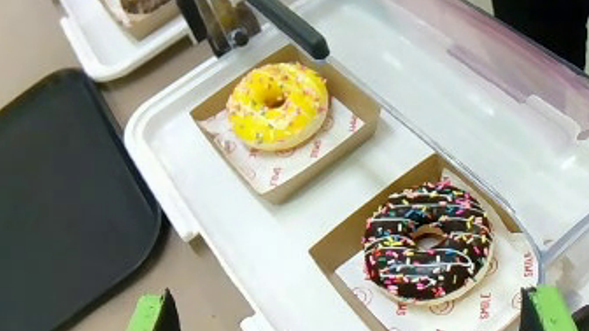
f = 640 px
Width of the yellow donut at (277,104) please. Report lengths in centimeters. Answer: 9.5 centimeters
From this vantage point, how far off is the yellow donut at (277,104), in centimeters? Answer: 58.0 centimeters
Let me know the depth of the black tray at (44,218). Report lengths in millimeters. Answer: 576 millimeters
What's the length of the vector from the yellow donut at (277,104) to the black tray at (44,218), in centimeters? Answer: 27.5 centimeters
